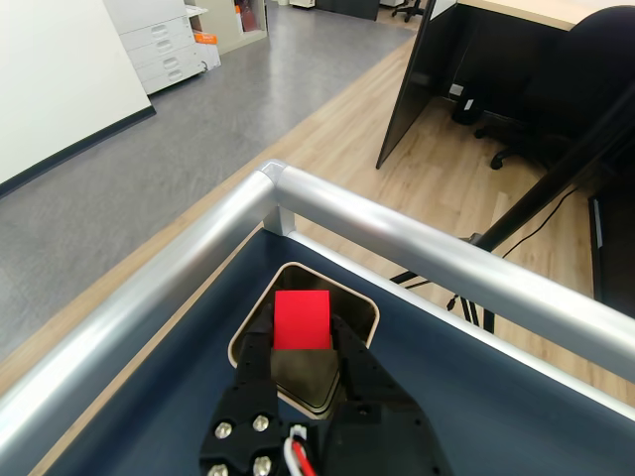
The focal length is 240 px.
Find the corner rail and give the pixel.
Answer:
[417,248]

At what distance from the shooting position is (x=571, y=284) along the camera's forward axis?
3.176ft

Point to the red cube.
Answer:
(302, 318)

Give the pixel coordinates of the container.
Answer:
(363, 307)
